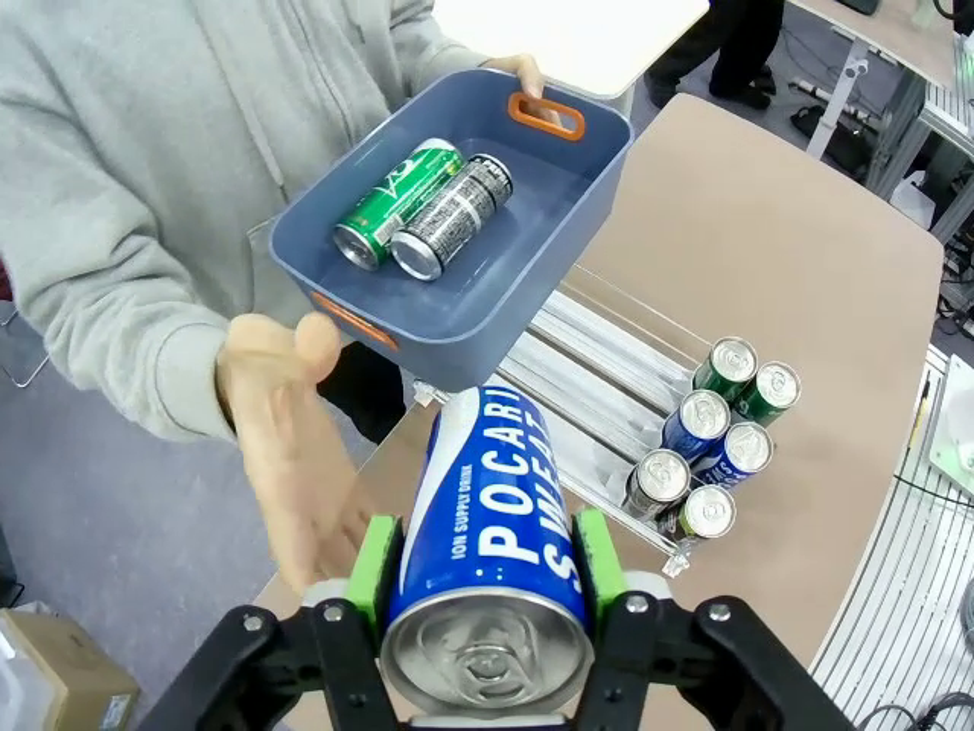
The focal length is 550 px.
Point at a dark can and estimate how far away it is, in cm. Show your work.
Pixel: (458, 212)
Edge pixels: (434, 198), (472, 235)
Size in the image = sqrt((472 - 434)^2 + (235 - 198)^2) = 53 px
Physical size ≈ 4.7 cm
Distance from the camera = focal length * physical size / size in the image = 550 * 4.7 / 53 = 48.8 cm
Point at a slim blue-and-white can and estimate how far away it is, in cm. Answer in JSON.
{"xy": [489, 620], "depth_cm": 10.6}
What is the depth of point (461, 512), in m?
0.13
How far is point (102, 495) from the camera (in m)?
1.53
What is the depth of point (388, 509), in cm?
62.7
